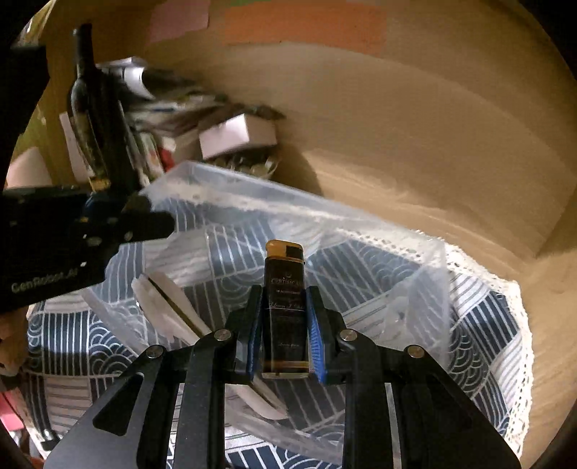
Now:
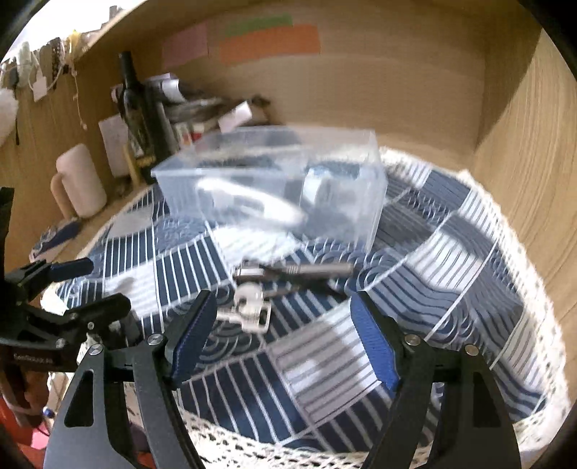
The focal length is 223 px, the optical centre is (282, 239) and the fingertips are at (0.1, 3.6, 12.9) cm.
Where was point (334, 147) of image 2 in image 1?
[367, 223]
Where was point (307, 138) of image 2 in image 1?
[329, 206]
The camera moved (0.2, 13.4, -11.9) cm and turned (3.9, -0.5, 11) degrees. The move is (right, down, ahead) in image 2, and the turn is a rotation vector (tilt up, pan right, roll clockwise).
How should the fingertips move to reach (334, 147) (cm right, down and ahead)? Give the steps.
Match in image 1: (367, 223)
Lens distortion: too large to triangulate
Estimated depth ≈ 31.3 cm
Right of the camera ≈ 7.9 cm
Down from the camera ≈ -14.0 cm
From the fingertips = (right, down, depth) - fingertips = (7.9, -14.0, 31.3) - (0.1, 3.6, 12.9) = (7.8, -17.6, 18.4) cm
If I closed now, would that point be between the fingertips? no
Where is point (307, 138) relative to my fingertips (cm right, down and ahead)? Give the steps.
Match in image 1: (329, 206)
Lens distortion: too large to triangulate
Estimated depth ≈ 31.2 cm
Right of the camera ≈ 3.7 cm
Down from the camera ≈ -15.3 cm
From the fingertips = (right, down, depth) - fingertips = (3.7, -15.3, 31.2) - (0.1, 3.6, 12.9) = (3.6, -18.9, 18.3) cm
If I closed now, would that point be between the fingertips? no
